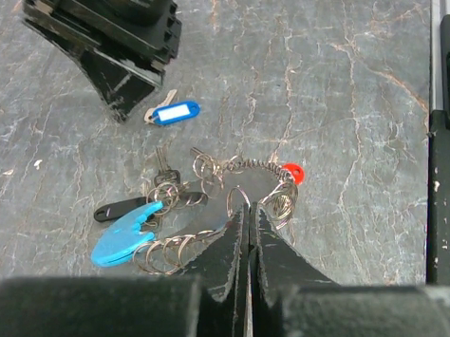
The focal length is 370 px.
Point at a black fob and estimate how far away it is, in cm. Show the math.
Location: (121, 211)
Endpoints: (93, 217), (146, 203)
Apparent size = sqrt((146 - 93)^2 + (217 - 203)^2) = 55 px
Physical size ≈ 4.5 cm
Distance = focal length * physical size / apparent size = 370 * 4.5 / 55 = 30.3 cm
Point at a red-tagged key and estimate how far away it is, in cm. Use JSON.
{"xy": [295, 172], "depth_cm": 33.9}
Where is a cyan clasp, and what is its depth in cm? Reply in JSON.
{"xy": [126, 234], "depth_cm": 28.8}
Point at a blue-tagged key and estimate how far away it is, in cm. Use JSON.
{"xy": [173, 115], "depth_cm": 37.1}
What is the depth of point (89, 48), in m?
0.256
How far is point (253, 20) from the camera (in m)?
0.479
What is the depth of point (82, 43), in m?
0.252
